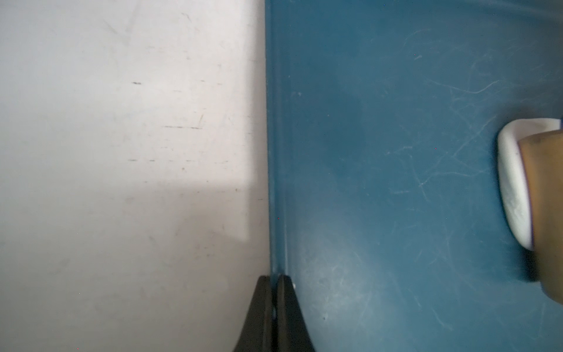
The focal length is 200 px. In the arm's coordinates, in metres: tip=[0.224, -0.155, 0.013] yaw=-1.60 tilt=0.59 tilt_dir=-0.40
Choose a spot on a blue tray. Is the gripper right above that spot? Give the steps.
Blue tray: at (399, 83)
Going straight down, the gripper lands at: (278, 283)
Gap right in the image ≈ 0.071 m
Gap up in the image ≈ 0.099 m
Image right, in the arm's axes = (cos(yaw), sin(yaw)) = (cos(-1.60), sin(-1.60)) = (-0.029, -1.000)
Image up, in the arm's axes = (-sin(yaw), cos(yaw)) = (1.000, -0.029)
Move = gap right × image right + gap up × image up = 0.071 × (-0.029, -1.000) + 0.099 × (1.000, -0.029) = (0.097, -0.074) m
Goal = tip + move = (0.224, -0.155) + (0.097, -0.074) = (0.321, -0.229) m
Length of the move = √(0.097² + (-0.074)²) = 0.122 m
Lined up (within 0.02 m)? 0.122 ≥ 0.02, so no
